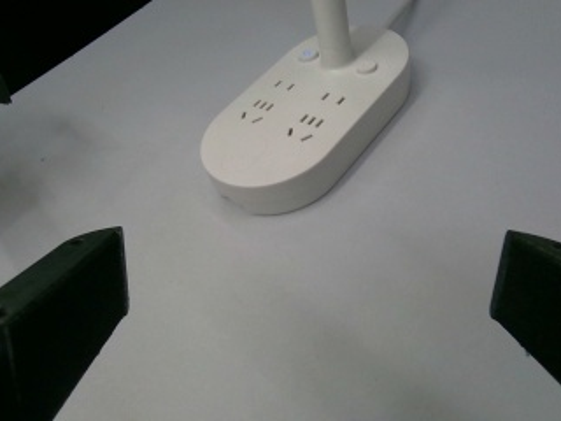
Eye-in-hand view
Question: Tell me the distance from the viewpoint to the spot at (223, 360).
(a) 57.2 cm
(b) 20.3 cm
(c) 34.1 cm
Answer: b

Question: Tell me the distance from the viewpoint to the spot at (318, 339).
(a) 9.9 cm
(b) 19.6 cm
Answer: b

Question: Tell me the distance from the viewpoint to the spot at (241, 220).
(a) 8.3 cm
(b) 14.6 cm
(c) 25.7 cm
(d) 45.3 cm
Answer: c

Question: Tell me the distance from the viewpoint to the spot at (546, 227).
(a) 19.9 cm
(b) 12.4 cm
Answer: a

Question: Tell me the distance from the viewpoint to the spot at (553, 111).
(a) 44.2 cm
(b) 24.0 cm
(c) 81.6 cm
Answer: b

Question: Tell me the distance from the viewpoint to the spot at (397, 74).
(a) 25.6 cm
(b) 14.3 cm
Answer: a

